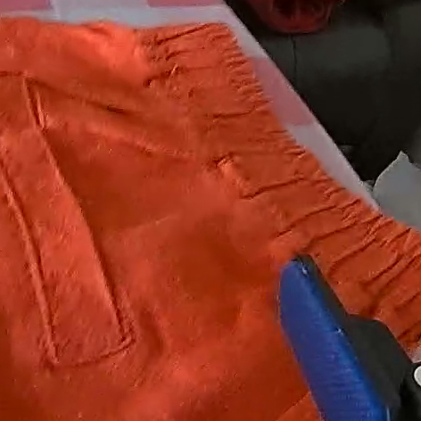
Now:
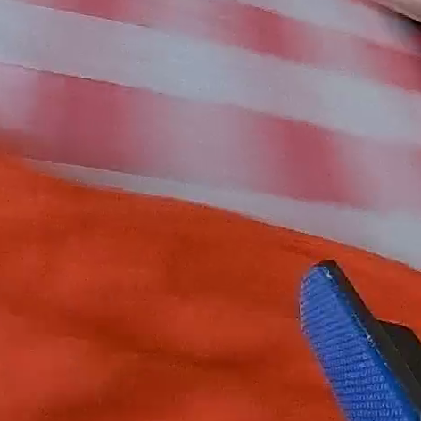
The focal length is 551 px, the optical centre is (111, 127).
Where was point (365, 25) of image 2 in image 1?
out of view
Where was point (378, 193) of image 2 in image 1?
[78, 2]
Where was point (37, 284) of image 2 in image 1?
out of view
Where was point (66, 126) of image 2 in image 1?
out of view
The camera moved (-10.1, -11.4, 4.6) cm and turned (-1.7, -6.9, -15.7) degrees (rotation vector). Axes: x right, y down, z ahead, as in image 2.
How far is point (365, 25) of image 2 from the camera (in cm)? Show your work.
Same point in image 1: out of view, so can't triangulate
Depth by eye ≈ 39.7 cm
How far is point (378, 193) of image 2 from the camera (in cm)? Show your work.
Same point in image 1: (78, 2)
Lens distortion: too large to triangulate
Depth by eye ≈ 26.5 cm
